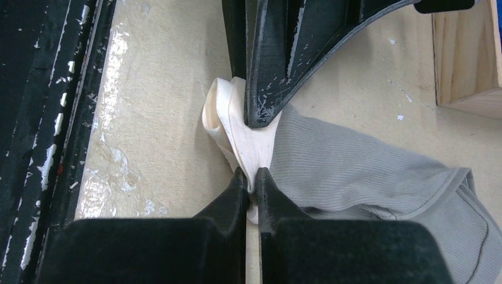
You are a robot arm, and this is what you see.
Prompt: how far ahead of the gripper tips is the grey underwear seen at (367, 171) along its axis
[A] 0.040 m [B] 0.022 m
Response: B

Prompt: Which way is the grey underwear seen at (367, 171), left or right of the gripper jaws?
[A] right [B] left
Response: A

